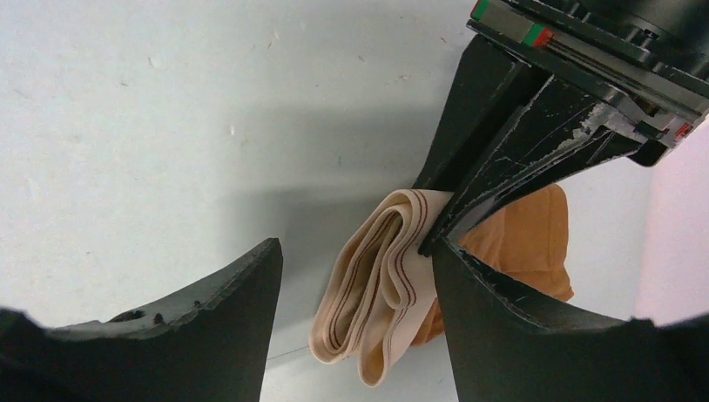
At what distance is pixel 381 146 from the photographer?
0.631ft

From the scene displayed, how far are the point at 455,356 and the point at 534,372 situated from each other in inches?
2.11

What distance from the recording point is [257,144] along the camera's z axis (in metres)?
0.150

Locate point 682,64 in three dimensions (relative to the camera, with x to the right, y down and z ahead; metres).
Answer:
(0.092, -0.038, 0.104)

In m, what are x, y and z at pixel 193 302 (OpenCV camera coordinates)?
(-0.036, 0.023, 0.084)

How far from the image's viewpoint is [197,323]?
0.072m

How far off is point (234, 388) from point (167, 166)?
78 millimetres

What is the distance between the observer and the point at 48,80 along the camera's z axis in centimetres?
10.7

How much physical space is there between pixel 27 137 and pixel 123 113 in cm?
2.5

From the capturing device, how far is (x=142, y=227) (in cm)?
12.7

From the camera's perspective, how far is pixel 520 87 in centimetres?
12.7

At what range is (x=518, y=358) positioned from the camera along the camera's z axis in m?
0.070

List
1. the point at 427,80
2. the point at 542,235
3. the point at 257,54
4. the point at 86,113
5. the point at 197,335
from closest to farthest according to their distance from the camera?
1. the point at 197,335
2. the point at 86,113
3. the point at 257,54
4. the point at 427,80
5. the point at 542,235

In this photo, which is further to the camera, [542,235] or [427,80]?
[542,235]

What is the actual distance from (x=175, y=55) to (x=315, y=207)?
0.081 metres

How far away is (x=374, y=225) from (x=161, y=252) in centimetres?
7.7

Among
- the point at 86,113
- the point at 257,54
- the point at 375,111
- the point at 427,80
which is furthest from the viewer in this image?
the point at 427,80

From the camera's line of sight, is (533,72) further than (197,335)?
Yes

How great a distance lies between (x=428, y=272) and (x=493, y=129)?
2.40 inches

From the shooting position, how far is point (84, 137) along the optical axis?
0.375 feet

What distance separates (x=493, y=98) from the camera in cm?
12.9

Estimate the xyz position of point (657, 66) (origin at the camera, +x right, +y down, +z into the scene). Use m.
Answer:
(0.084, -0.037, 0.102)

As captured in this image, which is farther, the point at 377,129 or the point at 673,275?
the point at 673,275
